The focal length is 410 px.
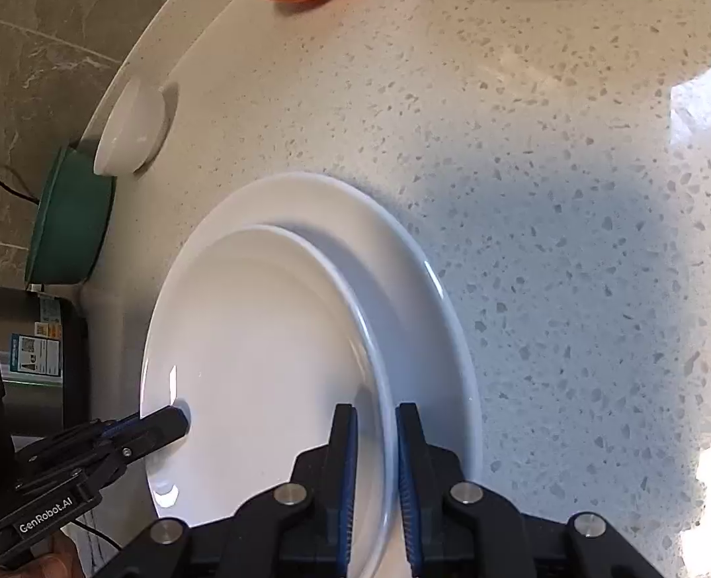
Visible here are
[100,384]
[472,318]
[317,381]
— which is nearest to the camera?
[472,318]

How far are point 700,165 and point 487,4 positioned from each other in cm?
11.7

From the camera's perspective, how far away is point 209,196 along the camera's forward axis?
25.6 centimetres

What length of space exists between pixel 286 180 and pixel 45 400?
376 mm

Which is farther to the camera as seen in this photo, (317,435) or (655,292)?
(317,435)

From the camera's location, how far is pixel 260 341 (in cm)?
17.4

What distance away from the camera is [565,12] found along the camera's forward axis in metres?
0.12

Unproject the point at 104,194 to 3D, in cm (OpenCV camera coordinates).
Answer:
(-30.7, -11.9, 42.3)

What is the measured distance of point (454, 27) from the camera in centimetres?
15.5

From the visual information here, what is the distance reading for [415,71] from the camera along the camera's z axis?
165 millimetres

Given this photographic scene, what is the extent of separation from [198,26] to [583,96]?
40.7cm

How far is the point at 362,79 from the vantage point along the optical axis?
0.606 feet

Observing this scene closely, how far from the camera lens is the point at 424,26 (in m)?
0.17

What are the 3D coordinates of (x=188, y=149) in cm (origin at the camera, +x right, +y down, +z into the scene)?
(-13.7, -11.5, 30.1)

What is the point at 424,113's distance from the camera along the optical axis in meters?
0.16

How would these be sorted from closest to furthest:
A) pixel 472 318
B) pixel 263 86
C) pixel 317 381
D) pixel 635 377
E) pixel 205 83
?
1. pixel 635 377
2. pixel 472 318
3. pixel 317 381
4. pixel 263 86
5. pixel 205 83

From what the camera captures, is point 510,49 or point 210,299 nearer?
point 510,49

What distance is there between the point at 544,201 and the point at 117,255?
404 mm

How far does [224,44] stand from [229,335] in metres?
0.28

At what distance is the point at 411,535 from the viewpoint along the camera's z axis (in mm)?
69

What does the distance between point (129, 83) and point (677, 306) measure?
462 millimetres

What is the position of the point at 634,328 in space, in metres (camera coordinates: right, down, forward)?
(0.080, 0.010, 0.097)

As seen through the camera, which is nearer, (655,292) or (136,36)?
(655,292)
